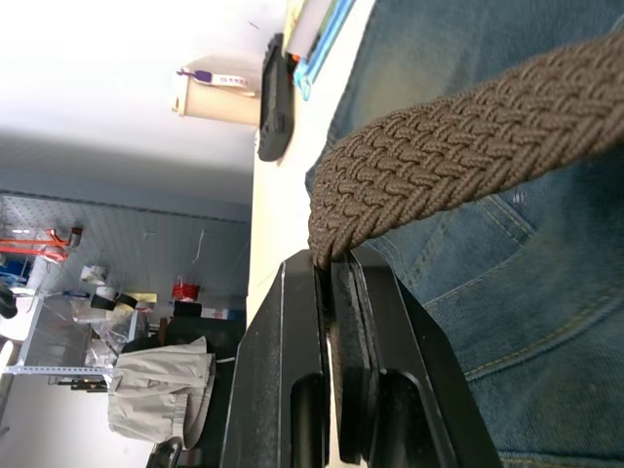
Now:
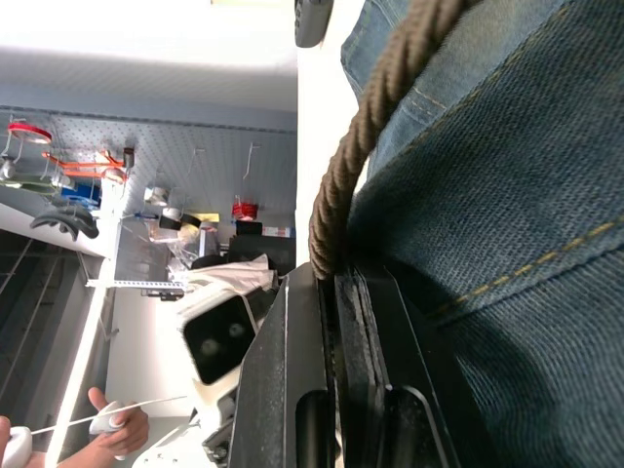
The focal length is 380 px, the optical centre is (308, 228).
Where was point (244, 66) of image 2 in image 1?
[202, 162]
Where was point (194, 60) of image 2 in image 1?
[156, 154]
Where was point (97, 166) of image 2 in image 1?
[37, 243]
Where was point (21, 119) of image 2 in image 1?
out of view
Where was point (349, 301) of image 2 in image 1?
on the gripper
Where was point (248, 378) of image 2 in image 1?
on the gripper
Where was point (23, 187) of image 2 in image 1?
out of view
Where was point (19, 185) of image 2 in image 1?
out of view
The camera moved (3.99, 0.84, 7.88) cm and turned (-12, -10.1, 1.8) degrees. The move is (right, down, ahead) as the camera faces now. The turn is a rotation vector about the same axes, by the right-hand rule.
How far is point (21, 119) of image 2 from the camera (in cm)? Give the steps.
Match in image 1: out of view, so can't triangulate
Depth by eye ≈ 90.3 cm
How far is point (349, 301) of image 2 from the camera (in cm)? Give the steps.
Match in image 1: it moves with the camera, so can't triangulate
Depth by eye ≈ 7.5 cm
